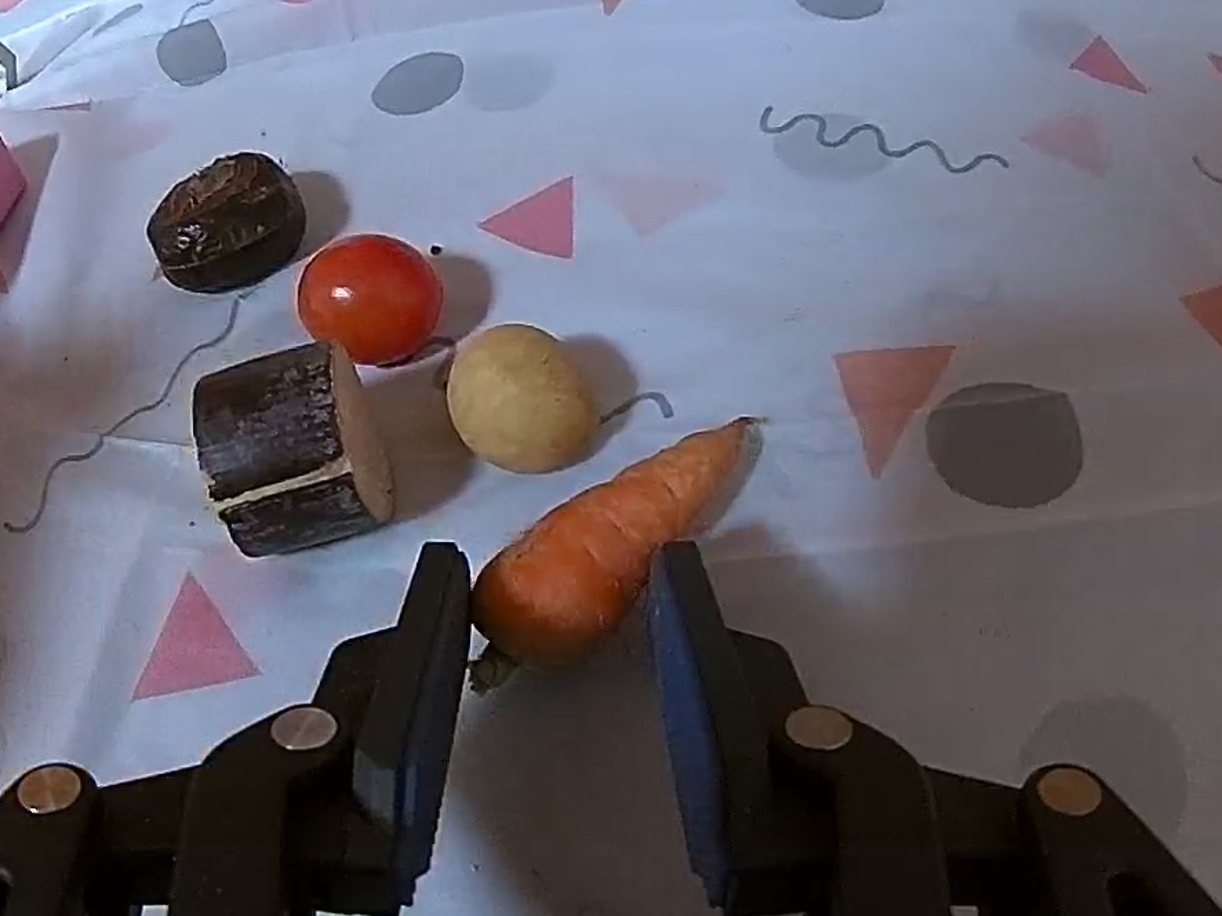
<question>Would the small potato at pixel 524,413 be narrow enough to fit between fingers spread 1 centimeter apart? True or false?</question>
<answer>False.</answer>
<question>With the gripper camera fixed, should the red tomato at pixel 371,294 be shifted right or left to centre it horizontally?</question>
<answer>right</answer>
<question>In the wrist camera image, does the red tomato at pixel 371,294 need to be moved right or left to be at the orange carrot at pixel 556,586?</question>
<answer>right</answer>
